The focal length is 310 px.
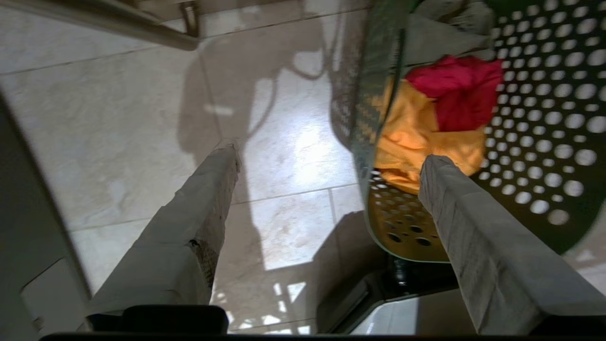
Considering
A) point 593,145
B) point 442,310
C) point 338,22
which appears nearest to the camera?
point 593,145

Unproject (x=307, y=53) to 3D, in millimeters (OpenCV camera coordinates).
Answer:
(17, -249, 646)

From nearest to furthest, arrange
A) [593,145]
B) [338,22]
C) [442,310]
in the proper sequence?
[593,145] → [442,310] → [338,22]

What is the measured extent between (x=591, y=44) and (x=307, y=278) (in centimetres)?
67.9

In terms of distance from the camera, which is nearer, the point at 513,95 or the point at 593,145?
the point at 593,145

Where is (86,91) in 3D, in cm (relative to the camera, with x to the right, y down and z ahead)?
(-45.2, -17.2, 65.3)

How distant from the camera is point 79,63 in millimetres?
637

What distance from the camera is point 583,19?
1.285ft

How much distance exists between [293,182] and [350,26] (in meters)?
0.359

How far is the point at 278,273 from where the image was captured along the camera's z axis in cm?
78.1

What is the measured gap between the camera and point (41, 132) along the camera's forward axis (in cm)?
67.6

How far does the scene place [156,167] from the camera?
2.322 ft

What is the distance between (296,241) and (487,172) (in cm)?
44.6

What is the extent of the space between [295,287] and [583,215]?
23.76 inches

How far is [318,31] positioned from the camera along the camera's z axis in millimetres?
634

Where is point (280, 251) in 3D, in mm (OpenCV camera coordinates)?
(-49, 199, 771)

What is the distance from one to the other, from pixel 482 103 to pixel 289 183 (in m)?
0.420

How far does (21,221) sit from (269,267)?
0.529 meters

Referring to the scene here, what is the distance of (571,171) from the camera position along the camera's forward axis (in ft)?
1.245

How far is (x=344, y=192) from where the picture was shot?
737 mm

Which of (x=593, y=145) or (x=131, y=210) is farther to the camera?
(x=131, y=210)

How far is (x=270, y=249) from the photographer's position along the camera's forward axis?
0.770 meters

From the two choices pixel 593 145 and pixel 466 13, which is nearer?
pixel 593 145
